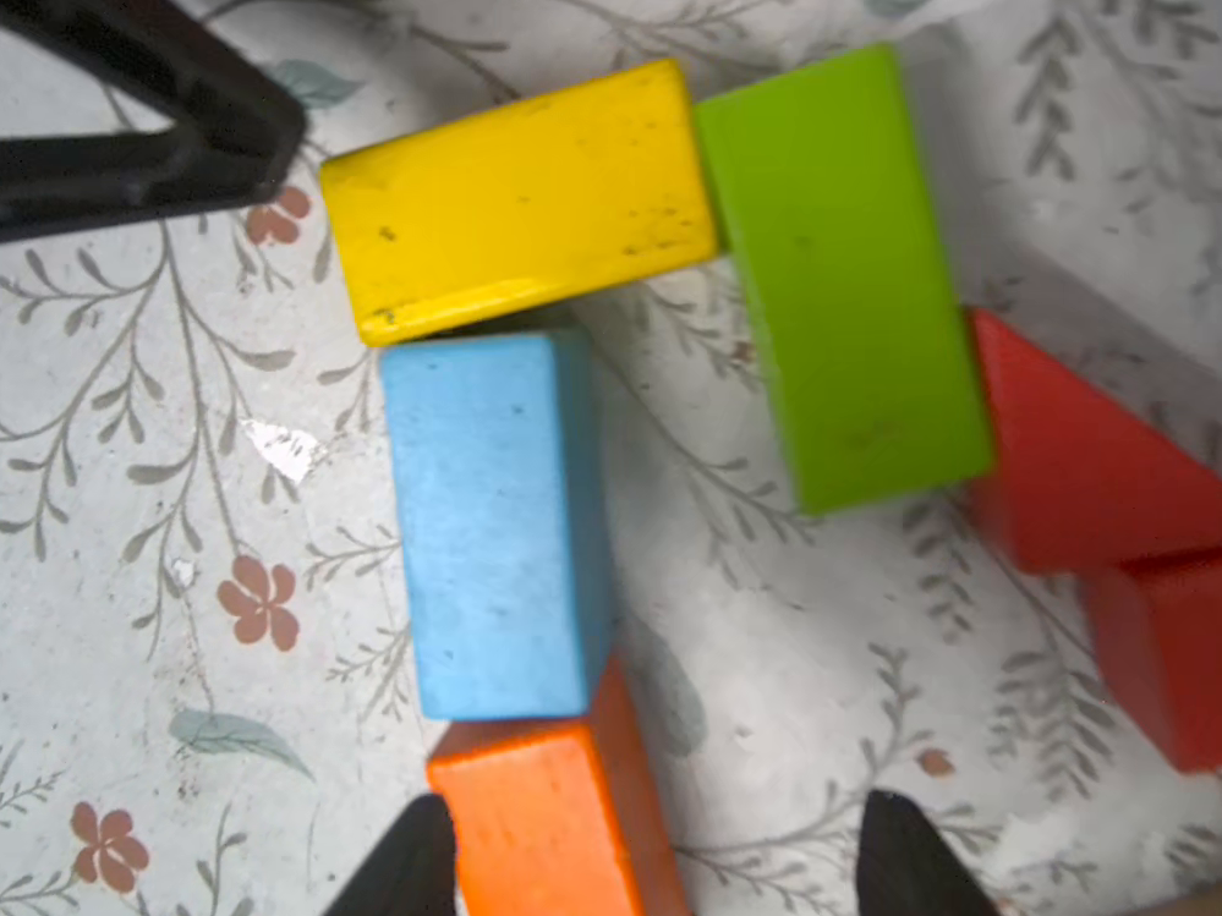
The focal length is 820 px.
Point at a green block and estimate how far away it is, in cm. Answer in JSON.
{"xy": [866, 357], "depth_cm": 12.1}
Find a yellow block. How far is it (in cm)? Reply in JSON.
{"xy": [548, 199], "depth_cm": 12.4}
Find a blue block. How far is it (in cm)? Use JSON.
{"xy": [491, 399], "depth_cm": 12.8}
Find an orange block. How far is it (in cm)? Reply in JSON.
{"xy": [564, 857], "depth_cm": 13.3}
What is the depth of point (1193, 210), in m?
0.142
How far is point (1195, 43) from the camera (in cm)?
13.9
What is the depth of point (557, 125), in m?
0.123
